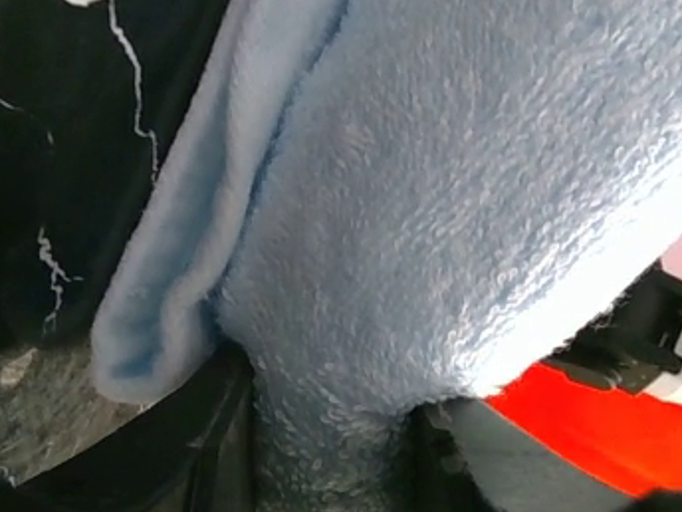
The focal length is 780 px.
How much larger is the depth of pixel 609,423 than that of pixel 526,108?
A: 62.2 cm B: 29.1 cm C: 6.4 cm D: 13.6 cm
A
How far from the camera would you say pixel 308,324 is?
A: 16.2 cm B: 11.1 cm
B
I'd like to know the distance between pixel 367,231 and pixel 308,324.
1.7 cm
Estimate how far pixel 526,108 lies from pixel 453,173 in the physical scene.
1.2 cm
